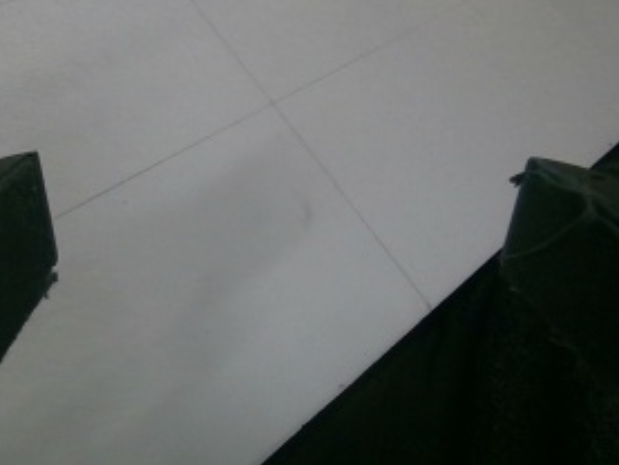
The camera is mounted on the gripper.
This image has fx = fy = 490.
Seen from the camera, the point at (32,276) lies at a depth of 7.9 cm.
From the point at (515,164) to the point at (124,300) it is 19.0 cm.
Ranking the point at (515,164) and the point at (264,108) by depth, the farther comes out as the point at (515,164).
